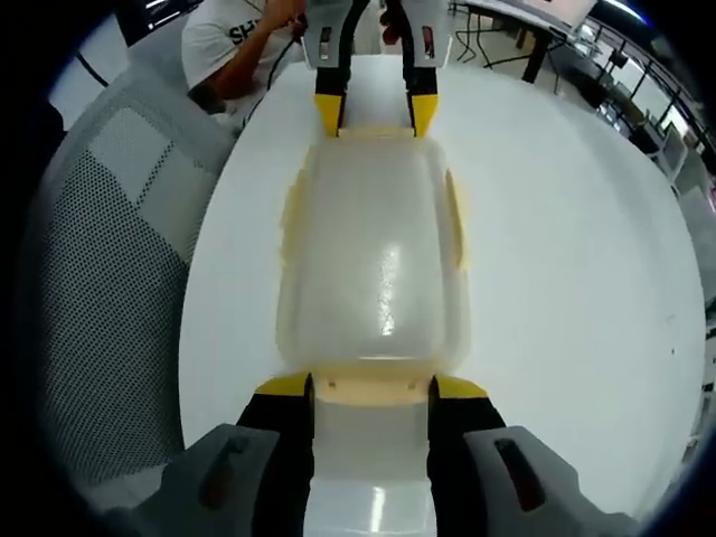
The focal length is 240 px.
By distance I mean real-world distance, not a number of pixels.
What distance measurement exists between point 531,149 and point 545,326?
0.188m

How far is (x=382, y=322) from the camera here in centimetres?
12.8

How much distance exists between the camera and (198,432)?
0.112m

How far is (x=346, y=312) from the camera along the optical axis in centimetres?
13.0

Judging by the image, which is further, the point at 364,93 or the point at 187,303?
the point at 364,93

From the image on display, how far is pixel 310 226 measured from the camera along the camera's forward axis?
0.481ft

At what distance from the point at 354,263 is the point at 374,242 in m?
0.018

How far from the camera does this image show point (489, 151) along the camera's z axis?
0.180 m

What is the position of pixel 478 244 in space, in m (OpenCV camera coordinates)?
(0.076, -0.019, 0.150)

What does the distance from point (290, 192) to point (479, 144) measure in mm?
176

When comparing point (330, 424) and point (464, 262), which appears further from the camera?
point (464, 262)

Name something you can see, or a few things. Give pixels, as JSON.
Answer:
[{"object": "mesh chair", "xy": [101, 302]}]

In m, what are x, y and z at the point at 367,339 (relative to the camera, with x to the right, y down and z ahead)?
(0.000, 0.036, 0.125)

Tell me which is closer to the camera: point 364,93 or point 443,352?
point 443,352

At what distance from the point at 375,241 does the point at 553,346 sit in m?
0.146

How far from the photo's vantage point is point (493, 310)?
5.32 inches

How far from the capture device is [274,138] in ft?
0.637

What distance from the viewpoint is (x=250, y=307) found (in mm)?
142
